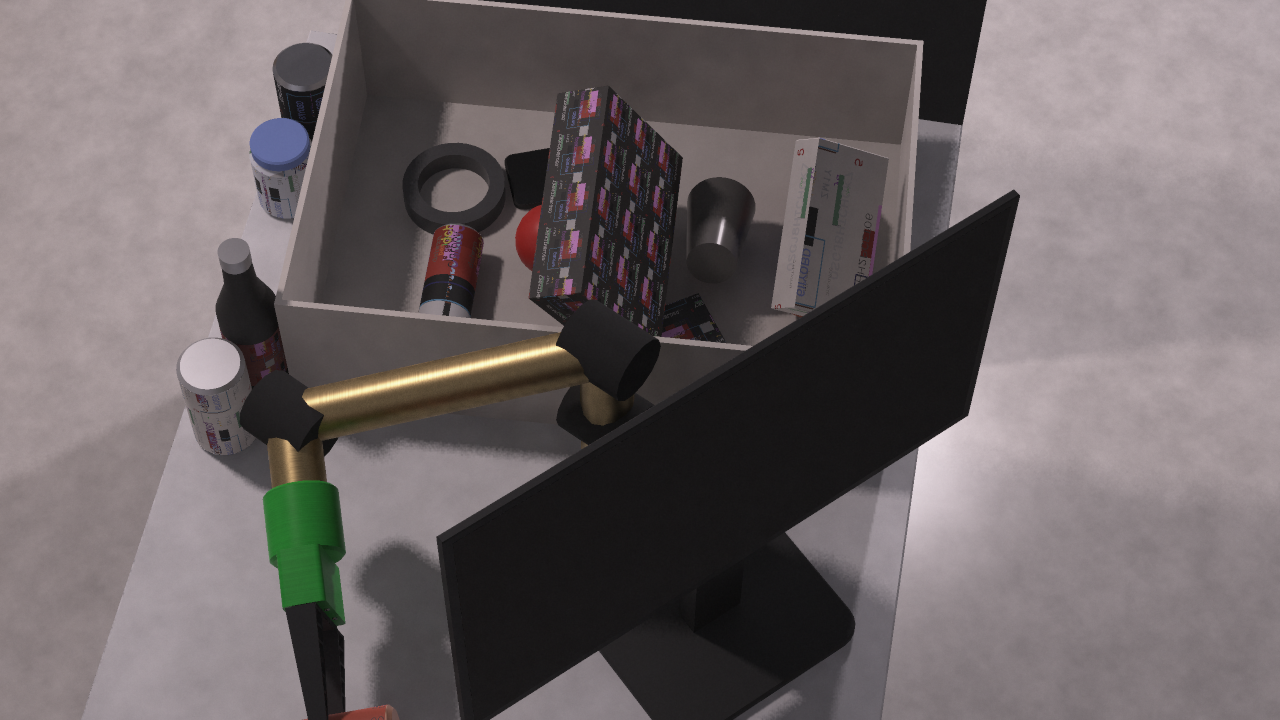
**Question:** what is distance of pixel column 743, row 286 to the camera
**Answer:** 8.2 feet

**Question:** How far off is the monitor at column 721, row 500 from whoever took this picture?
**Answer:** 6.8 feet

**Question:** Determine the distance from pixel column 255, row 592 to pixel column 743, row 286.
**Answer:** 2.0 feet

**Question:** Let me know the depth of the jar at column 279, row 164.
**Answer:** 8.1 feet

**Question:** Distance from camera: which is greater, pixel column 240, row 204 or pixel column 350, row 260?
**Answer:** pixel column 240, row 204

